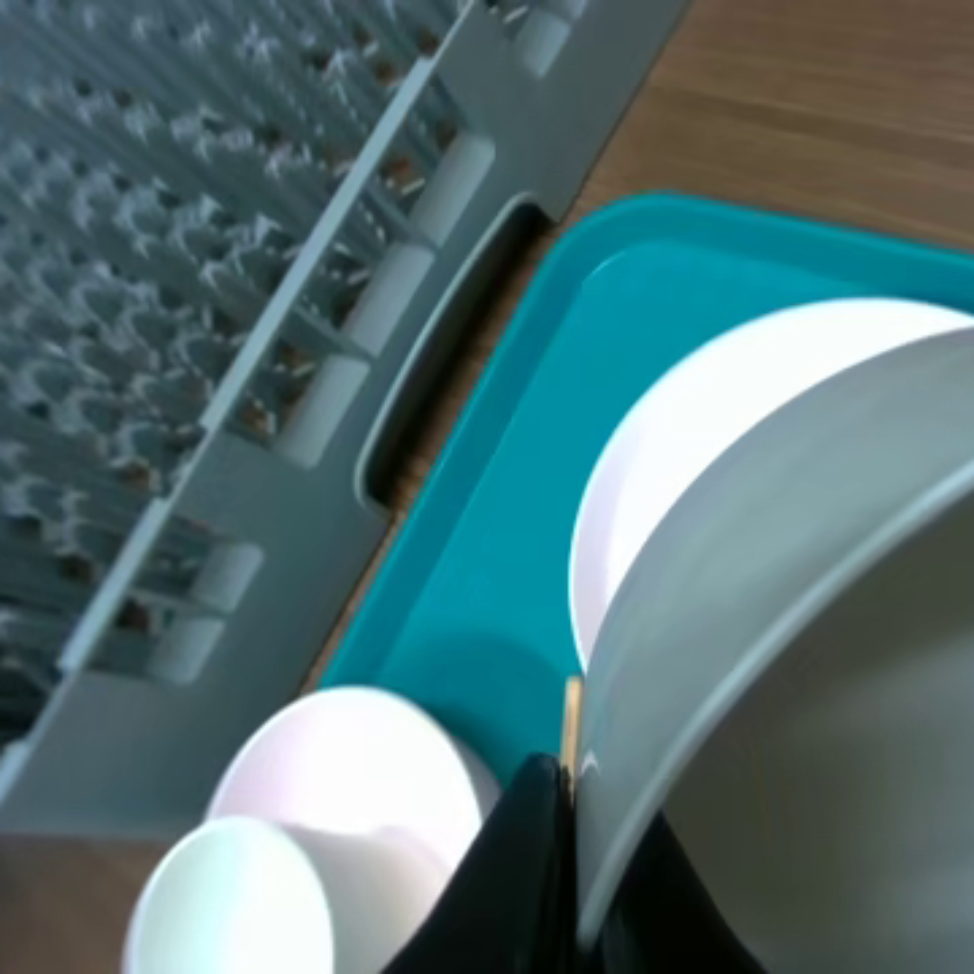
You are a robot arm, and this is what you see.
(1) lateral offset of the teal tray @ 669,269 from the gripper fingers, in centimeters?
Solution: 3.9 cm right
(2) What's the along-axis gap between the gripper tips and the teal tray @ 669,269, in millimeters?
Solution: 308 mm
